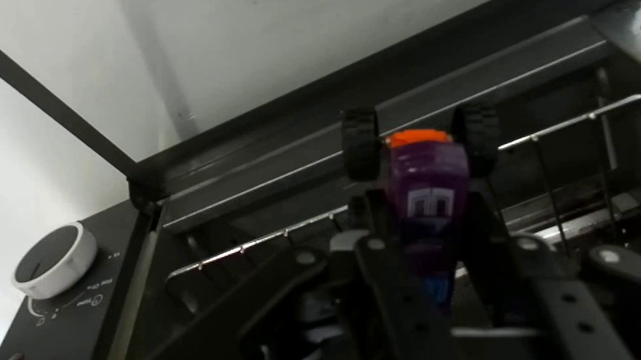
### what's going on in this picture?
a gripper is holding a purple toy car with black wheels over the wire rack of what looks like a small open oven, with a dial off to the left.

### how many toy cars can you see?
there's just one toy car.

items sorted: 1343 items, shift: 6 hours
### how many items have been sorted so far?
1343 items

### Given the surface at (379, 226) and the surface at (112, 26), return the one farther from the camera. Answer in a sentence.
The surface at (112, 26) is more distant.

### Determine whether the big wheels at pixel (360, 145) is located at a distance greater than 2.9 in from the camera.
yes

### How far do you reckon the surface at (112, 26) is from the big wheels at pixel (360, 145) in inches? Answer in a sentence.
My estimate is 6.3 in.

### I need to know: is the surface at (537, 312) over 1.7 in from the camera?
yes

